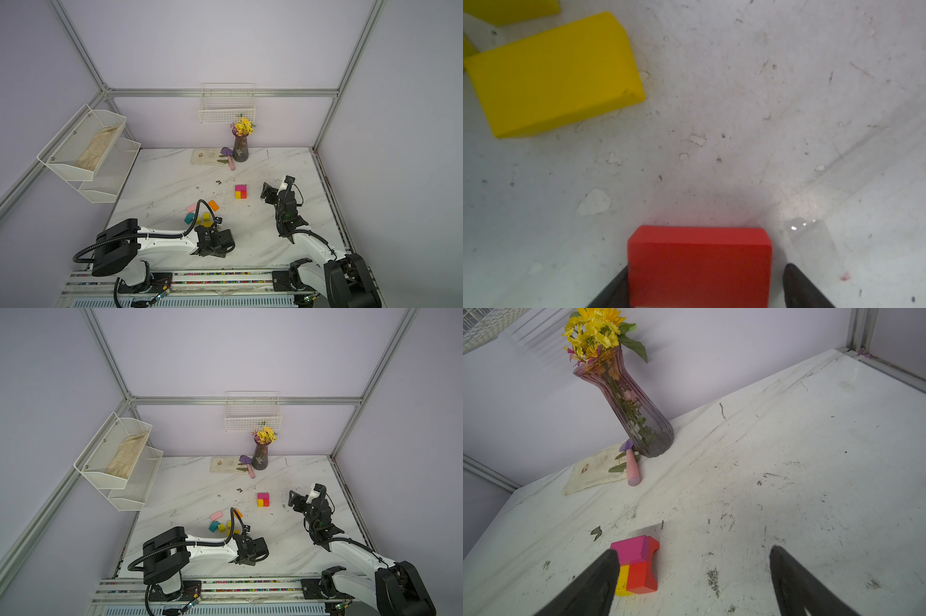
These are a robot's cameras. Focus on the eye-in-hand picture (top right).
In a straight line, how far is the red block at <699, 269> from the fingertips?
~1.6 centimeters.

